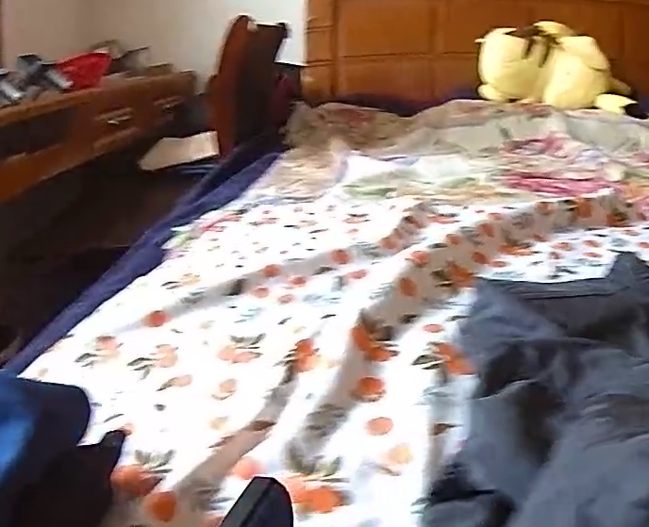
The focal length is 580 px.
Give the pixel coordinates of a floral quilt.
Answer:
[551,158]

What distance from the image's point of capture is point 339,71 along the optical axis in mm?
1716

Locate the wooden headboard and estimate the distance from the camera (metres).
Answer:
(392,32), 1.668 metres

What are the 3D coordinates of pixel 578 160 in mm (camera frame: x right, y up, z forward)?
(503, 220, 1088)

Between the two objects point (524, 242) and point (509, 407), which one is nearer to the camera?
point (509, 407)

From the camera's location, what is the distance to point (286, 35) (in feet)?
4.77

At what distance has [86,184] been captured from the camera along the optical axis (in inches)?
54.61

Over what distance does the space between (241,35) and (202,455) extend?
3.094 feet

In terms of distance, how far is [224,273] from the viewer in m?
0.61

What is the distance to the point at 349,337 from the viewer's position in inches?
16.62

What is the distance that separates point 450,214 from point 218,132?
59.1 centimetres

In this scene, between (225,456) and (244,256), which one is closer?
(225,456)

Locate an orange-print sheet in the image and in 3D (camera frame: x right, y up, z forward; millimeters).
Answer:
(268, 366), at (-43, -75, 431)

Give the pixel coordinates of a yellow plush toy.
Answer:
[551, 69]

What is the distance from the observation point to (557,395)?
1.071 ft

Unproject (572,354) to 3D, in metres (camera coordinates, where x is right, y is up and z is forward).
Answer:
(0.163, -0.059, 0.357)

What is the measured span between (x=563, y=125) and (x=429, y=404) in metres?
1.13

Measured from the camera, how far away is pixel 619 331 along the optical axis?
0.40 metres

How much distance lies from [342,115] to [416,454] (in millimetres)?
1265

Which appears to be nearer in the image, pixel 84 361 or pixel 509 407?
pixel 509 407

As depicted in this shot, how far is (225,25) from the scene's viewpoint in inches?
72.65
